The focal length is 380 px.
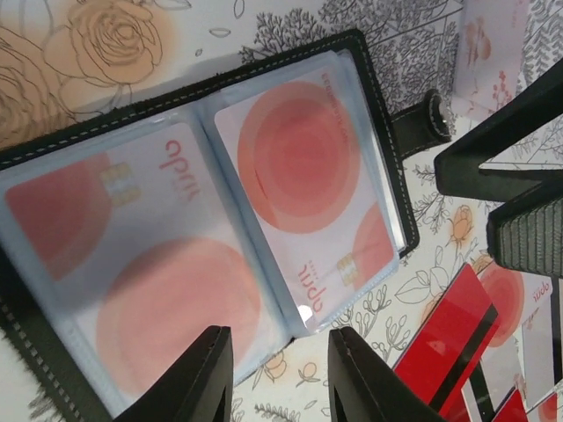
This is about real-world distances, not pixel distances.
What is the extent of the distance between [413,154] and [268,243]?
0.090m

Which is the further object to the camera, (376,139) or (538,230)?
(376,139)

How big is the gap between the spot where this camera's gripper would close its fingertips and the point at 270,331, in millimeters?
45

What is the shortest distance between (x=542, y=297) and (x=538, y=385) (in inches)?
2.57

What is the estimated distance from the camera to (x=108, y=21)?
0.371 feet

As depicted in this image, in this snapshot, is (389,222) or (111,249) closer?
(111,249)

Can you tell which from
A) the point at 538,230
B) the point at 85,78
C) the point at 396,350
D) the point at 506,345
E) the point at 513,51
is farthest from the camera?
the point at 506,345

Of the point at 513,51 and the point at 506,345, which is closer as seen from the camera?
the point at 513,51

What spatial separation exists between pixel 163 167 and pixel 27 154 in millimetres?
36

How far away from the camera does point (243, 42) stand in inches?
5.35

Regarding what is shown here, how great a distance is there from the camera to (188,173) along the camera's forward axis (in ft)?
0.392

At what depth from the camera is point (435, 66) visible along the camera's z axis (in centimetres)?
18.8

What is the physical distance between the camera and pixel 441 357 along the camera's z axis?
0.207 m

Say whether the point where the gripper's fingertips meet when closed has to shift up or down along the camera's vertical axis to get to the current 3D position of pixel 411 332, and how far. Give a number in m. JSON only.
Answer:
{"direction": "down", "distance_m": 0.028}

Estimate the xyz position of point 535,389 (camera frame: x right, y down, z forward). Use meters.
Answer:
(0.178, 0.125, 0.267)

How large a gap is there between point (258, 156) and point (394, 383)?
0.083 metres

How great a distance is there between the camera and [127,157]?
4.34 inches

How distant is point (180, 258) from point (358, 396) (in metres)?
0.072

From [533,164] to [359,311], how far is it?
16.1 cm

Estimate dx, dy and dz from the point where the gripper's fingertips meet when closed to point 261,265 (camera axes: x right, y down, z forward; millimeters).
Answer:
(-7, -15, 39)

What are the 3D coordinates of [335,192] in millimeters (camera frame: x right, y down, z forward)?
(21, -7, 146)

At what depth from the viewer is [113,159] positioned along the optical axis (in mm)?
108

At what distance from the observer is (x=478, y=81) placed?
0.204 meters

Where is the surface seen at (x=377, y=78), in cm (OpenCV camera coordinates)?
(4.3, -5.9, 17.0)

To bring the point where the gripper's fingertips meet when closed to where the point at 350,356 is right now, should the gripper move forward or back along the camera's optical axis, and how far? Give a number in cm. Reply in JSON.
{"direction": "back", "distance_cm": 2.1}

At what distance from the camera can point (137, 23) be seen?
117 mm

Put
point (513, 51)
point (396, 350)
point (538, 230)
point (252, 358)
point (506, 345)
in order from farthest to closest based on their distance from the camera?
point (506, 345), point (513, 51), point (396, 350), point (252, 358), point (538, 230)
